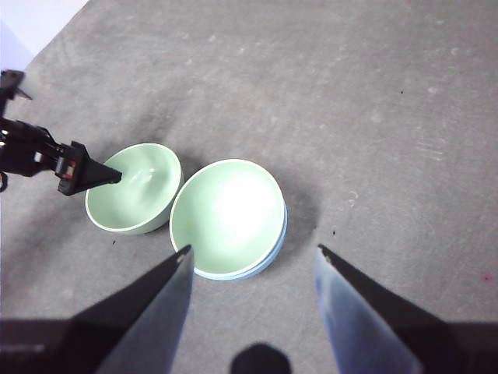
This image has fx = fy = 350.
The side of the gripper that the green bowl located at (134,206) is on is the left.
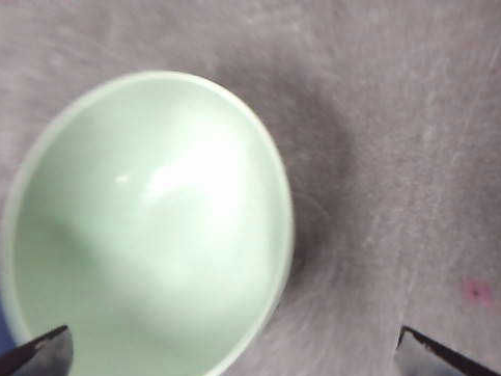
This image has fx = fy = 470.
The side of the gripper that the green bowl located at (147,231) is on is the left.
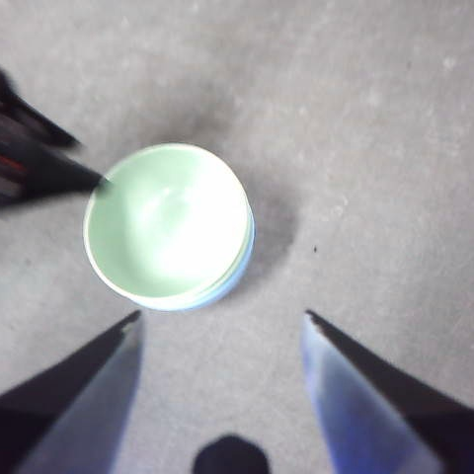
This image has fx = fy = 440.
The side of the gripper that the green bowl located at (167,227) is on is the left.
